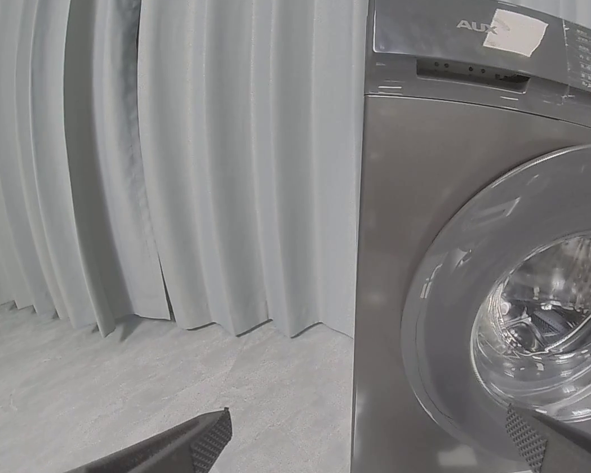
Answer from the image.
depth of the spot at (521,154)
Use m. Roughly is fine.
0.25 metres
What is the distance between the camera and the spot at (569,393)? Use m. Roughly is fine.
0.29 metres
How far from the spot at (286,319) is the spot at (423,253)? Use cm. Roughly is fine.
73 centimetres
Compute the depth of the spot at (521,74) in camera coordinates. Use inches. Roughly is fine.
9 inches
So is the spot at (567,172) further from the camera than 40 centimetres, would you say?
No
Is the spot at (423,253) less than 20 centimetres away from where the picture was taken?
No
